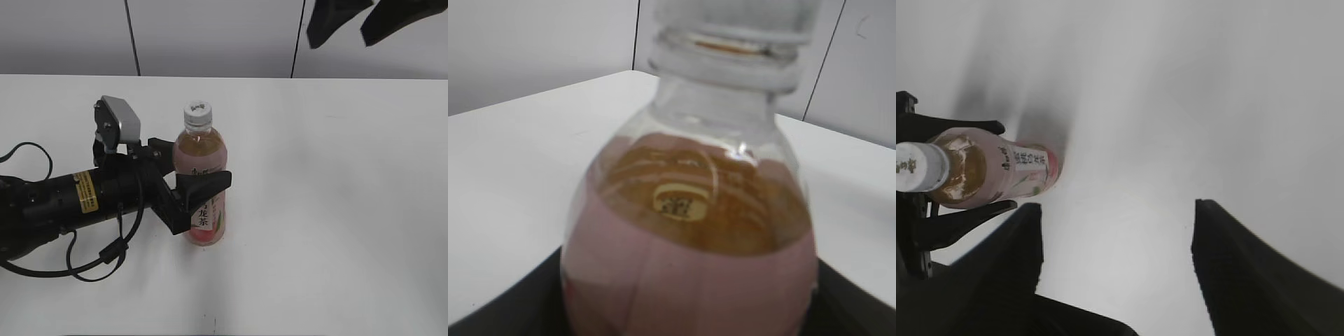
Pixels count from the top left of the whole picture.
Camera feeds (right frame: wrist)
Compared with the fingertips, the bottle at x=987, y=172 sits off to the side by 90 mm left.
